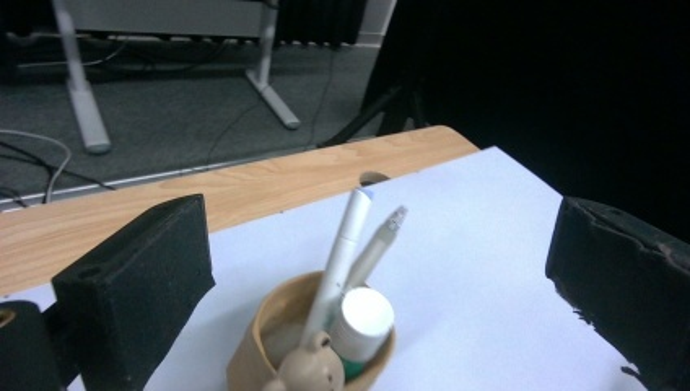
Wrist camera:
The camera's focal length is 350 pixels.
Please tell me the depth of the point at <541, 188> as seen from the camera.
51.7 centimetres
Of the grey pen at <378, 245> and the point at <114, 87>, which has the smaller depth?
the grey pen at <378, 245>
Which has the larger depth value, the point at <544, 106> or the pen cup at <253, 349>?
the point at <544, 106>
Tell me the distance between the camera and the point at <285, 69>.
200.9 centimetres
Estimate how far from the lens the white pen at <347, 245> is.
18.2 centimetres
